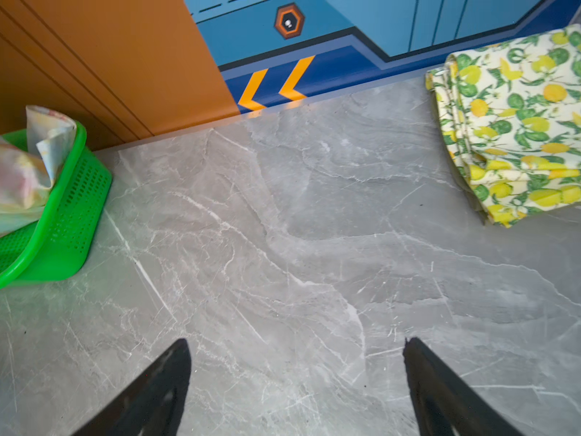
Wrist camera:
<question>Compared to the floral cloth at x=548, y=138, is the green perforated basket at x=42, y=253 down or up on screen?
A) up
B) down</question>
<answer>B) down</answer>
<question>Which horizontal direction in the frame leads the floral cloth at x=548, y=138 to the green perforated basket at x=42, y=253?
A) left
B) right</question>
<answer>A) left</answer>
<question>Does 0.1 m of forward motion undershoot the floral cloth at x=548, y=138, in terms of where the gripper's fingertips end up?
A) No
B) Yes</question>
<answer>B) Yes</answer>
